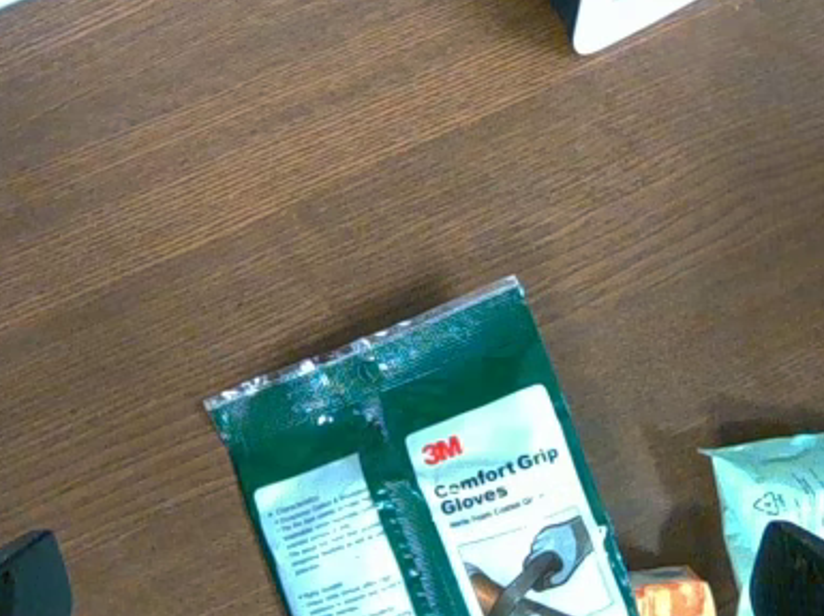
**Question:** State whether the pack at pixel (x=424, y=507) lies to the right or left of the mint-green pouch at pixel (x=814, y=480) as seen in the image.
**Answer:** left

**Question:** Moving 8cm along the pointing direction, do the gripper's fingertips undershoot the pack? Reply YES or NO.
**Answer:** YES

